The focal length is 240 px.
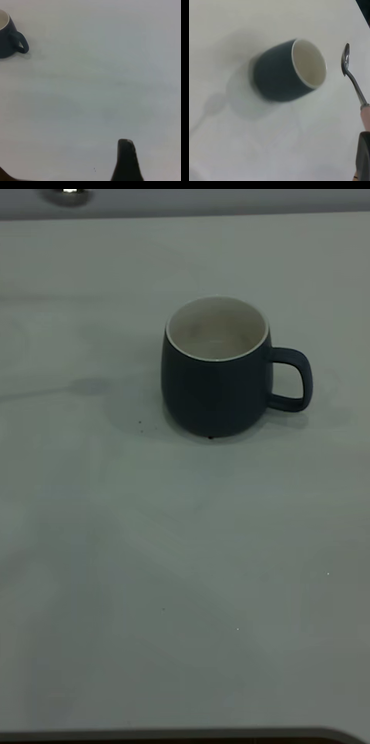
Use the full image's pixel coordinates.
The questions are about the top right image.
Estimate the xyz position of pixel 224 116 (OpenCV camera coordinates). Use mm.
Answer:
(-76, 36, 339)

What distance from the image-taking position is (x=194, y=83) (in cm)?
32.2

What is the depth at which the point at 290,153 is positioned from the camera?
405 millimetres

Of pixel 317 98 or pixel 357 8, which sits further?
pixel 357 8

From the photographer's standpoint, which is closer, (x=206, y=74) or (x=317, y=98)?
(x=206, y=74)

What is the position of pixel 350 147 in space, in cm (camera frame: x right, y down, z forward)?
(15.8, 12.7, 53.3)

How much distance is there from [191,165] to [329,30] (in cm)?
45.1

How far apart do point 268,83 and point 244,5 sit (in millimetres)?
152

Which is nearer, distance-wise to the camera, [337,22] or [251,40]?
[251,40]

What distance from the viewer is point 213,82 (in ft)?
1.120

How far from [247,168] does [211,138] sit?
69 millimetres

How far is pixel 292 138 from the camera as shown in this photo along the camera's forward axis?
417mm

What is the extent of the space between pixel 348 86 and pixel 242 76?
31.4 cm

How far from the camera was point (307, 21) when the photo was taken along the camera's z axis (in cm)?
54.5

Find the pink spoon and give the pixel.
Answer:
(360, 97)

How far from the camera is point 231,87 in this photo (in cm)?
36.0

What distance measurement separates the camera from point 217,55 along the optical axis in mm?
359

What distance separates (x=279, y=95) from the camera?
37.4 cm
